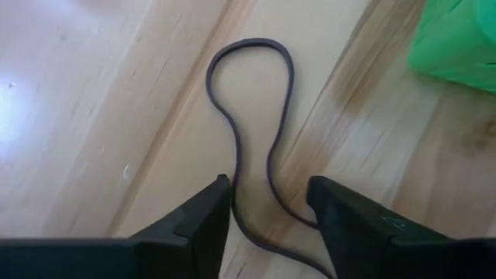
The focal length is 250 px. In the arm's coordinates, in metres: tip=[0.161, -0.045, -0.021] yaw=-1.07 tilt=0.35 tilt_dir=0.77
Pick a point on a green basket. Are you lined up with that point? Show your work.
Green basket: at (453, 47)
Where the gripper would land: (273, 185)
Offset right in the image ≈ 0.052 m
Offset up in the image ≈ 0.047 m
Image right, in the arm's axes = (cos(yaw), sin(yaw)) = (cos(-1.07), sin(-1.07)) = (0.480, -0.877)
Image up, in the arm's axes = (-sin(yaw), cos(yaw)) = (0.877, 0.480)
Move = offset right × image right + offset up × image up = 0.052 × (0.480, -0.877) + 0.047 × (0.877, 0.480) = (0.066, -0.023) m
Target = tip + move = (0.161, -0.045) + (0.066, -0.023) = (0.227, -0.068) m
Length of the move = √(0.066² + (-0.023)²) = 0.070 m
Lined up (within 0.02 m)? 0.070 ≥ 0.02, so no
